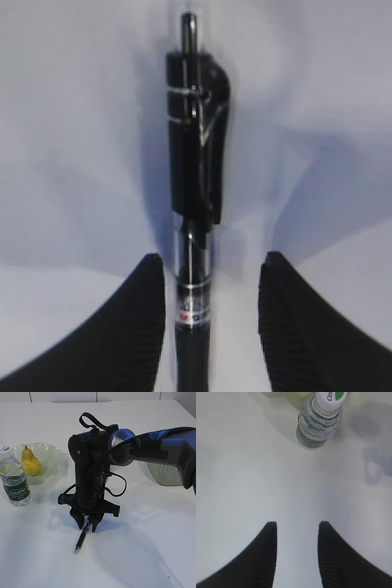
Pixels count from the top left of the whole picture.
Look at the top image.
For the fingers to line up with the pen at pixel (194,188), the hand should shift 0.4 cm to the left.
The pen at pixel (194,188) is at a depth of 11.1 cm.
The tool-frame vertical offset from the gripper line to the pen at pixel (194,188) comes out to 2.5 cm up.
